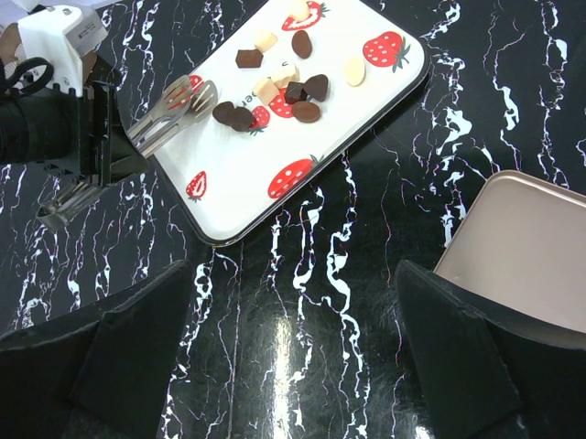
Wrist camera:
Operator: To bring the flat tan lid at x=522, y=247 to the middle of the view, should the viewport pan left or right?
[1] right [2] left
Robot: 1
Operator: Between the flat tan lid at x=522, y=247 and the image centre, which has the larger pixel x-coordinate, the centre or the object?
[1] the centre [2] the object
Robot: 2
